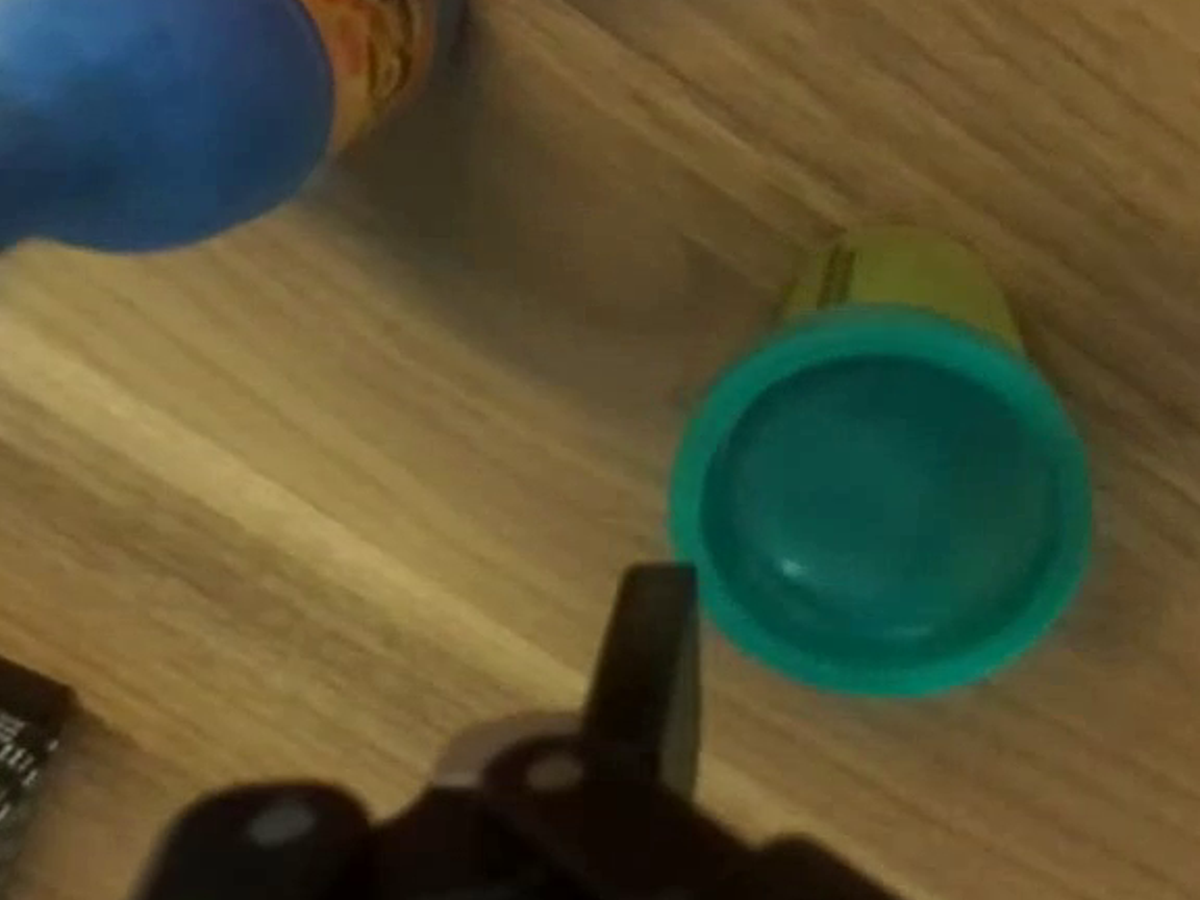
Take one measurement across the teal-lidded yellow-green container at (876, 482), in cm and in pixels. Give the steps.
Actual span ≈ 5.2 cm
Edge pixels: (781, 317), (977, 678)
Apparent span = √((977 − 781)² + (678 − 317)²) = 411 px
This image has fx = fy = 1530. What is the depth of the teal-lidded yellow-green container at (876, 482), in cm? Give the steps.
Distance = focal length × actual span / apparent span = 1530 × 5.2 / 411 = 19.4 cm
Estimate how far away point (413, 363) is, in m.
0.238
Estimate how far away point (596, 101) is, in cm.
21.8
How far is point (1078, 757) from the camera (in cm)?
26.1
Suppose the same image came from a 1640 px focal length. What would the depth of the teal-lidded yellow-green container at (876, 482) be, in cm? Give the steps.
Distance = focal length × actual span / apparent span = 1640 × 5.2 / 411 = 20.7 cm
